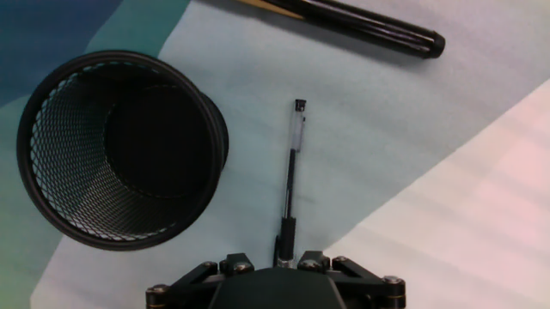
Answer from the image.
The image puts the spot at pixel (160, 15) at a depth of 26.2 cm.
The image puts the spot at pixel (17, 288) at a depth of 27.3 cm.
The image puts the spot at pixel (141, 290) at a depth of 28.0 cm.
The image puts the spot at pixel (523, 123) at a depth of 29.0 cm.
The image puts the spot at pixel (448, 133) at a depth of 28.6 cm.
